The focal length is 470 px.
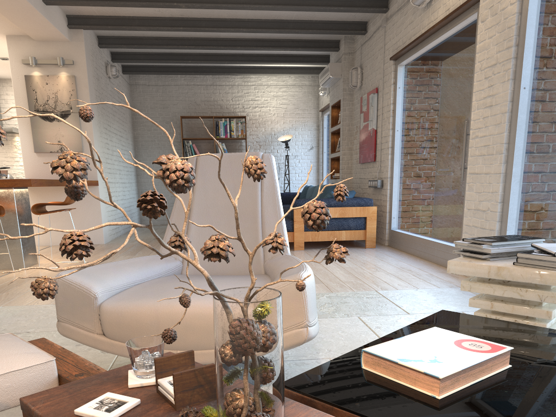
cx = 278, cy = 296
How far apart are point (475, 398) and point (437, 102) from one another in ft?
14.8

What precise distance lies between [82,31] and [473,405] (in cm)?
723

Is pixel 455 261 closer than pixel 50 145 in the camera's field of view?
Yes

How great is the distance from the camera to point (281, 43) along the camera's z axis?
7482mm

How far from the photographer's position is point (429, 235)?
5187mm

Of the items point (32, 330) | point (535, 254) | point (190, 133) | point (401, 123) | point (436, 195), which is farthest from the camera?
point (190, 133)

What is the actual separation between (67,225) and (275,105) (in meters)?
5.27

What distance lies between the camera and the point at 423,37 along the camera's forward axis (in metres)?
4.89

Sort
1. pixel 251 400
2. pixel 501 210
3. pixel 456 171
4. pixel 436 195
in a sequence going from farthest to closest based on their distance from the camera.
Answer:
1. pixel 436 195
2. pixel 456 171
3. pixel 501 210
4. pixel 251 400

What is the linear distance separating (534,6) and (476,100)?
0.77 meters

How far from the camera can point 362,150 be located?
23.2 ft

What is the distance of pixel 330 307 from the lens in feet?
10.8

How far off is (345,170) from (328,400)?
23.3 ft

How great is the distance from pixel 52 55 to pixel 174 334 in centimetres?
714

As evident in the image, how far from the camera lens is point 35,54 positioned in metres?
6.38

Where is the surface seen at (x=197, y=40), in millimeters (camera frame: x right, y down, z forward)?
(-1249, -3969, 7331)

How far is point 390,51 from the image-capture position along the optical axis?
5848 millimetres

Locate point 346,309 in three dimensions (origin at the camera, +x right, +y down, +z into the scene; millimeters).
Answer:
(465, 85, 3230)

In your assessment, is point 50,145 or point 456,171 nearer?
point 456,171

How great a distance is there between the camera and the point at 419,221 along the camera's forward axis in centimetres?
545

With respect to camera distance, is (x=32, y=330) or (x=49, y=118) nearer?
(x=32, y=330)

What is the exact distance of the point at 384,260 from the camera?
520cm

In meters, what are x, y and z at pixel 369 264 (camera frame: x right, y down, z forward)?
(0.95, -0.33, 4.94)
